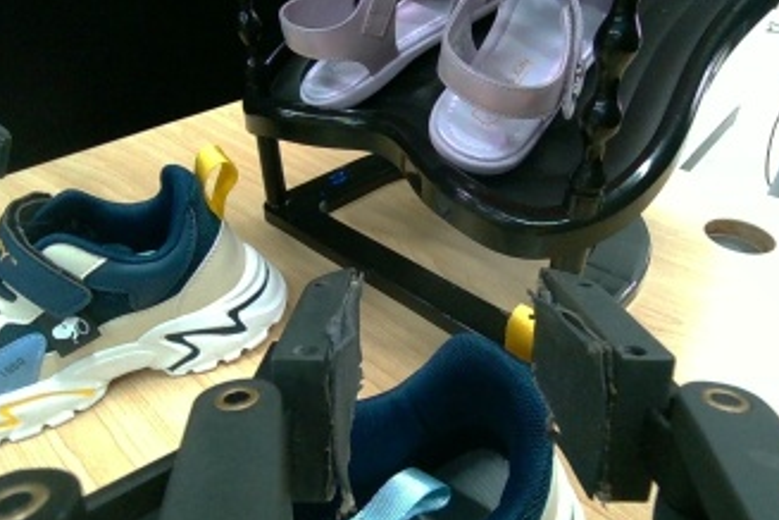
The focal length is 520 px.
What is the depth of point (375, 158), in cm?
48.0
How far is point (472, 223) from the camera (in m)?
0.240
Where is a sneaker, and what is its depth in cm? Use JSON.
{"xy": [115, 287], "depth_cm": 24.8}
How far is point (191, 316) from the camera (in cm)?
27.9
